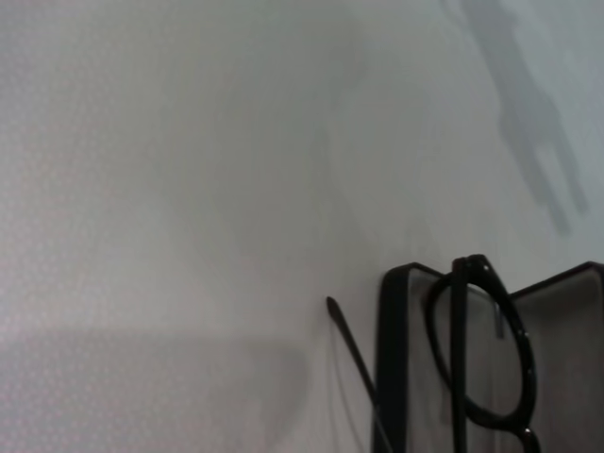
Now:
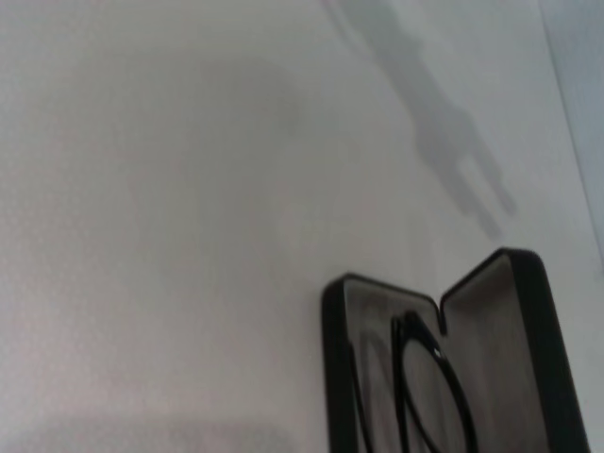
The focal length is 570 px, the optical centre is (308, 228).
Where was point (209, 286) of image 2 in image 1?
[273, 253]
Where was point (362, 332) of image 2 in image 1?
[421, 326]
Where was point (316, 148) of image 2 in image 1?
[396, 123]
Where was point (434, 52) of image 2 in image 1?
[526, 38]
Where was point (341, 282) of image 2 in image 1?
[405, 270]
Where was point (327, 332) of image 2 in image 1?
[384, 320]
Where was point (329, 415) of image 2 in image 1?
[376, 407]
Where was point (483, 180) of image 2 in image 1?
[558, 183]
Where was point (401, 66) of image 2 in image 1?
[491, 48]
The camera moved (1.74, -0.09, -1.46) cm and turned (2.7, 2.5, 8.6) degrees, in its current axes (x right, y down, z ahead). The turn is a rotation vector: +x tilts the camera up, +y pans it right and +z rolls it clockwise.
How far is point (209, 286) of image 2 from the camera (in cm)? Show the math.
Match in image 1: (273, 253)
Lens distortion: small
With the camera's turn undone = (273, 253) rotated by (-2.7, -2.5, -8.6) degrees = (254, 287)
Disparity in x = 254 - 209 = 45 px
Pixels from centre = 254 - 308 = -54 px
Depth = (focal length * move right - pixels from centre * move ahead) / disparity = (570 * 1.74 - (-54) * (-1.46)) / 45 = (991.8 - 78.84) / 45 = 912.96 / 45 = 20.3 cm
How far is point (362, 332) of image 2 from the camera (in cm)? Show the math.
Match in image 1: (421, 326)
Lens distortion: small
With the camera's turn undone = (421, 326) rotated by (-2.7, -2.5, -8.6) degrees = (412, 337)
Disparity in x = 412 - 362 = 50 px
Pixels from centre = 412 - 308 = 104 px
Depth = (focal length * move right - pixels from centre * move ahead) / disparity = (570 * 1.74 - 104 * (-1.46)) / 50 = (991.8 - (-151.84)) / 50 = 1143.64 / 50 = 22.9 cm
